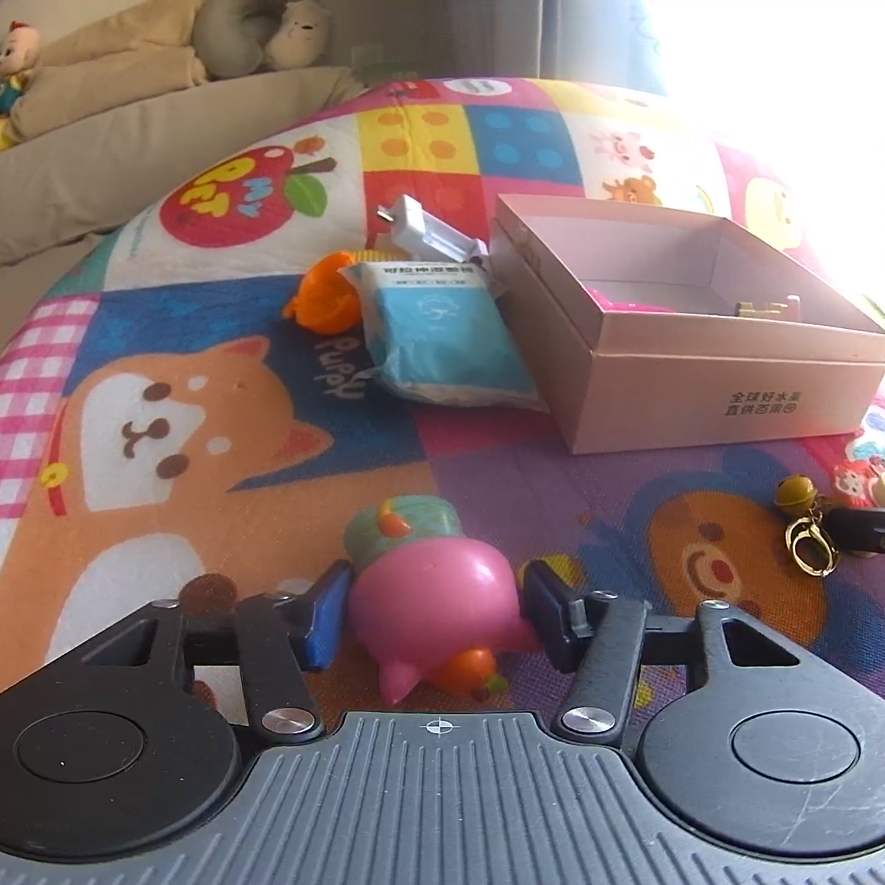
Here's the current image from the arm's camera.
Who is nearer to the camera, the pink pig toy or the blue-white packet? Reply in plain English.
The pink pig toy sits closer.
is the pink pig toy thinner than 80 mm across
Yes.
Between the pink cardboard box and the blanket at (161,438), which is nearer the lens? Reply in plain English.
Going with the pink cardboard box.
